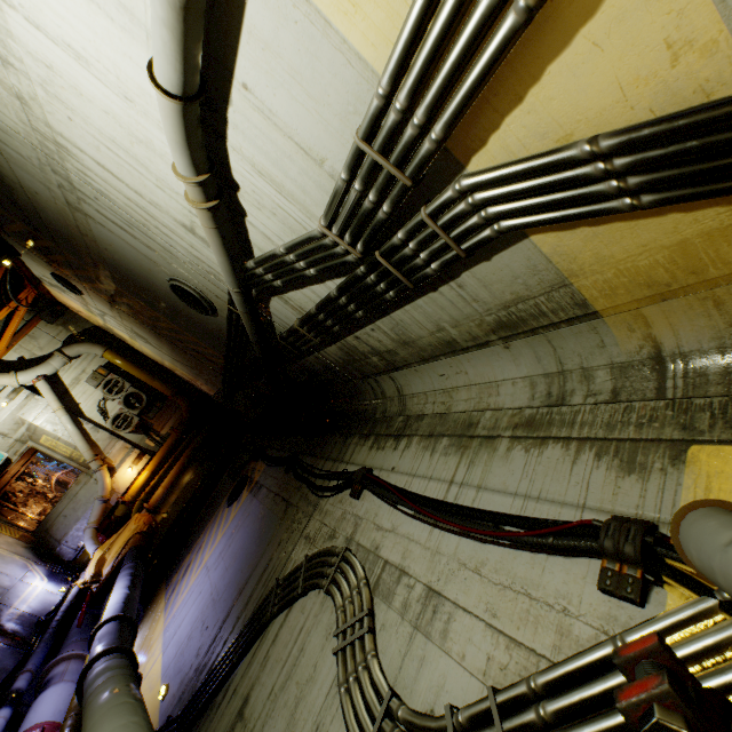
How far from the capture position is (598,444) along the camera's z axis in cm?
237

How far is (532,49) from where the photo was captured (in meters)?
1.49

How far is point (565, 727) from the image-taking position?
63.8 inches

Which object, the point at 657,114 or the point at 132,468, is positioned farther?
the point at 132,468

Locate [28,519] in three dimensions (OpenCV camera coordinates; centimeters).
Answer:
(-1258, 573, 1362)

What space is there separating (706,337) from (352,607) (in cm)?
327

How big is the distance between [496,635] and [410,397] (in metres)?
2.81

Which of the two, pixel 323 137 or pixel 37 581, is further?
pixel 37 581

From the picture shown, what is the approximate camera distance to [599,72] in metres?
1.45

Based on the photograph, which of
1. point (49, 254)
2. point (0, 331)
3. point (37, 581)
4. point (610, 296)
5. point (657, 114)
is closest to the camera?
point (657, 114)

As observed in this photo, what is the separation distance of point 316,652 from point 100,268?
303 inches

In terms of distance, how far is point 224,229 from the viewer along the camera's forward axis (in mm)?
3449

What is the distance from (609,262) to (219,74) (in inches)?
103

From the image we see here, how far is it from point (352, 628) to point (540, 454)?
2.11m

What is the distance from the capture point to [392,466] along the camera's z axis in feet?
13.8

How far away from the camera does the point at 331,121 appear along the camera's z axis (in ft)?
7.19

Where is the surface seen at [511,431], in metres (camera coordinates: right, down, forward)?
(1.21, 0.55, 3.05)

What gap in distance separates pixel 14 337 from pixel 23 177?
35.9 feet

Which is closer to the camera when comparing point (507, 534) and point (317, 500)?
point (507, 534)

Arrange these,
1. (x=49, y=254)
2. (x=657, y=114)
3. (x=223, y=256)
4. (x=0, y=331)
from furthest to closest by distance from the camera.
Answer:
(x=0, y=331) → (x=49, y=254) → (x=223, y=256) → (x=657, y=114)

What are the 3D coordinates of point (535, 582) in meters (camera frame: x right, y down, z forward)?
(1.00, 1.28, 2.16)

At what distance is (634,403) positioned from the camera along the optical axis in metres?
2.35

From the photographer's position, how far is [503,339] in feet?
10.2
